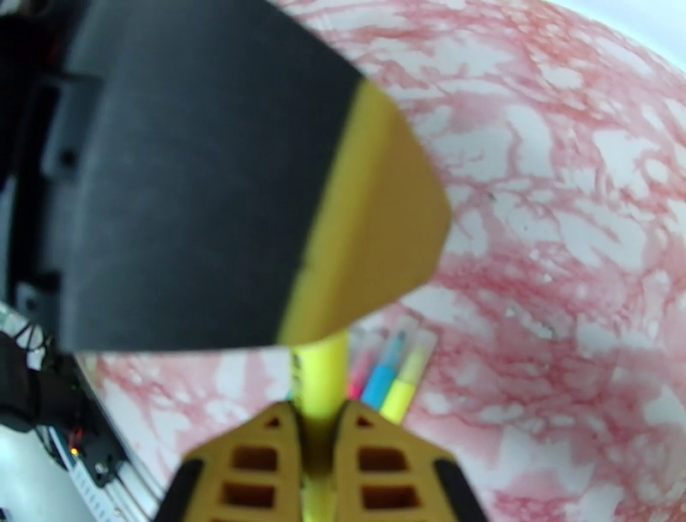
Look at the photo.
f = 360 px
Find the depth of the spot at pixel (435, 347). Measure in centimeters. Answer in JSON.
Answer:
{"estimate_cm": 21.7}
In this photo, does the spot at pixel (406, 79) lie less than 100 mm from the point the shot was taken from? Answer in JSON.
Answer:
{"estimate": false}
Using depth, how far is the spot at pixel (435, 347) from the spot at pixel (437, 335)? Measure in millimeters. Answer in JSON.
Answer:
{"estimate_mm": 8}
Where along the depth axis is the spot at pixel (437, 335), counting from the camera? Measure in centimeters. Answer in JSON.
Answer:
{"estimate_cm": 22.1}
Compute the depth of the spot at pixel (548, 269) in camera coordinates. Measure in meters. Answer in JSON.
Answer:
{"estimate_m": 0.210}
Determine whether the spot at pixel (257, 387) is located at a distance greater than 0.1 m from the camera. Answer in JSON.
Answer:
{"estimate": true}
